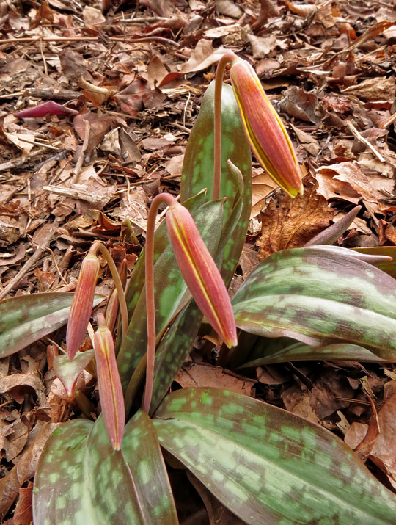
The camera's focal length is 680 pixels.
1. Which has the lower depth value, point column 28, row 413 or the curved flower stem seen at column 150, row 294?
The curved flower stem seen at column 150, row 294
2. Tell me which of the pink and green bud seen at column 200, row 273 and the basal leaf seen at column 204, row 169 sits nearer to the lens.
The pink and green bud
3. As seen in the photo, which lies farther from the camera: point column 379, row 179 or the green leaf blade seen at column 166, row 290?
Point column 379, row 179
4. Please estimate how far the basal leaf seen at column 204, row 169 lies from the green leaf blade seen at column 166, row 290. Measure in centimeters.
Roughly 4.8 centimeters
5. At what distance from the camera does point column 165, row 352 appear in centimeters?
Roughly 19.7 centimeters
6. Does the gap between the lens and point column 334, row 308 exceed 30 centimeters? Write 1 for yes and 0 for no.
0
